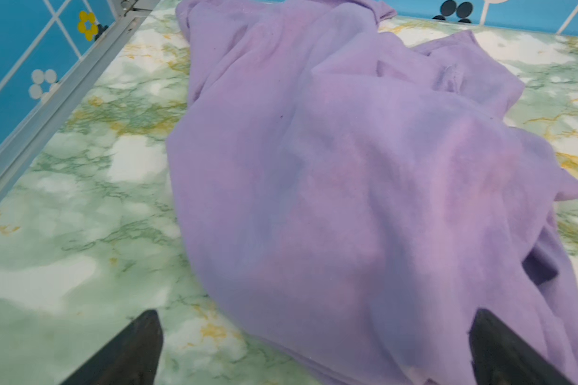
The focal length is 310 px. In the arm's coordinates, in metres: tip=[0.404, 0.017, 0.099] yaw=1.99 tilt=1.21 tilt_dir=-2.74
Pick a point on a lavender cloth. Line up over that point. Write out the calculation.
Lavender cloth: pixel (365, 197)
Spot straight below the gripper: (298, 382)
Error right in the image ≈ 0.026 m
Error up in the image ≈ 0.053 m
Image right, in the arm's axes = (cos(yaw), sin(yaw)) = (cos(1.99), sin(1.99)) = (-0.407, 0.913)
Image up, in the arm's axes = (-sin(yaw), cos(yaw)) = (-0.913, -0.407)
Move = error right × image right + error up × image up = 0.026 × (-0.407, 0.913) + 0.053 × (-0.913, -0.407) = (-0.059, 0.002) m
Target = tip + move = (0.404, 0.017) + (-0.059, 0.002) = (0.345, 0.019) m
Length of the move = √((-0.059)² + 0.002²) = 0.059 m
Lined up already (within 0.02 m)? 0.059 ≥ 0.02, so no
